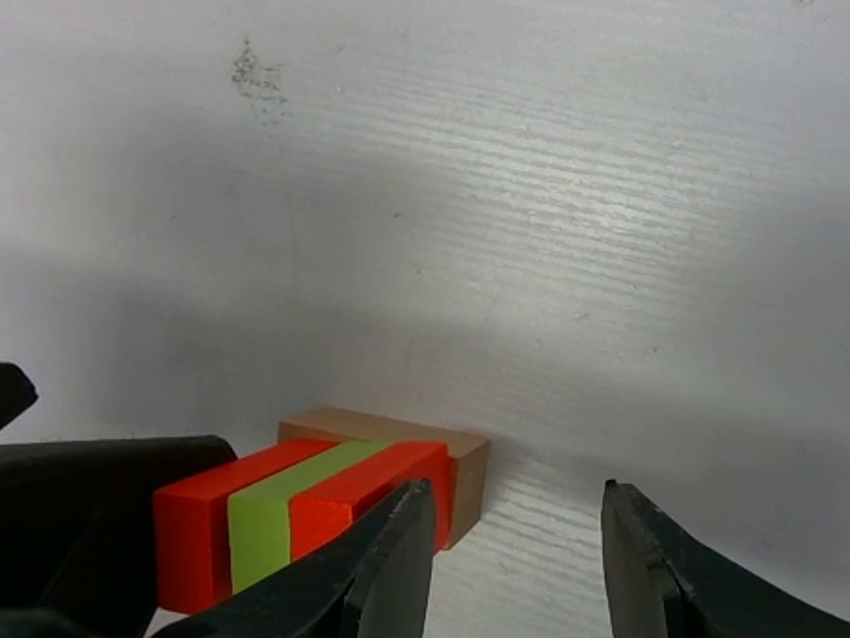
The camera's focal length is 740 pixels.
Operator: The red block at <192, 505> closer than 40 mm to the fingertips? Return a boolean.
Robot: False
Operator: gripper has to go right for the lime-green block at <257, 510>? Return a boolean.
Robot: False
